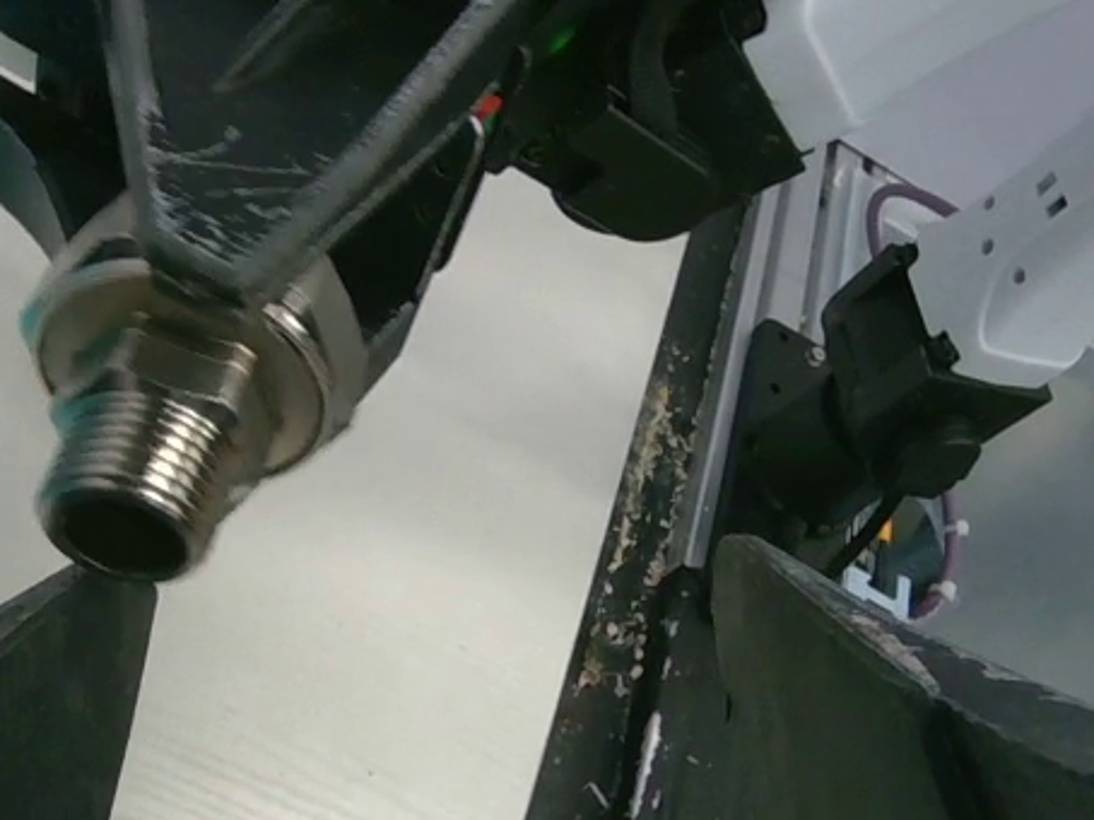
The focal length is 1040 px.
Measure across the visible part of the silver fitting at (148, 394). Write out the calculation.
True span ≈ 3.6 cm
Edge pixels: (35, 359), (317, 447)
Apparent span = √((317 − 35)² + (447 − 359)²) = 295 px
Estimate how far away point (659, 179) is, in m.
0.276
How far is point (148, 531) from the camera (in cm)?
11.3
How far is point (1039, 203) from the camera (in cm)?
36.7
